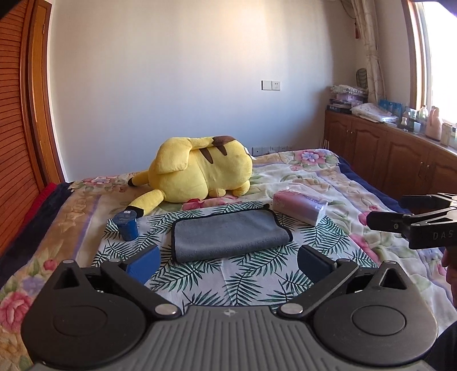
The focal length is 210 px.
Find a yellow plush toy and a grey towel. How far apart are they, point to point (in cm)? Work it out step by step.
Yellow plush toy: at (197, 174), depth ≈ 73.1 cm
Grey towel: at (228, 232), depth ≈ 55.2 cm
Gap across the image ≈ 20.6 cm
Depth gap = 73.1 - 55.2 = 17.9 cm
Distance = sqrt(gap across the image^2 + depth gap^2) = sqrt(20.6^2 + 17.9^2) = 27.3 cm
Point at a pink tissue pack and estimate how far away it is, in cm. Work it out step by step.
Position in the image: (300, 205)
Opposite edges: (295, 219), (302, 193)
Apparent size = sqrt((302 - 295)^2 + (219 - 193)^2) = 27 px
Real size ≈ 8.0 cm
Depth = focal length * real size / apparent size = 210 * 8.0 / 27 = 62.2 cm
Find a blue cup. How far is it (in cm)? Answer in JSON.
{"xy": [125, 225], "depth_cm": 50.0}
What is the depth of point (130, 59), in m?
1.259
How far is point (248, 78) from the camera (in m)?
1.548
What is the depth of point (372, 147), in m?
1.322
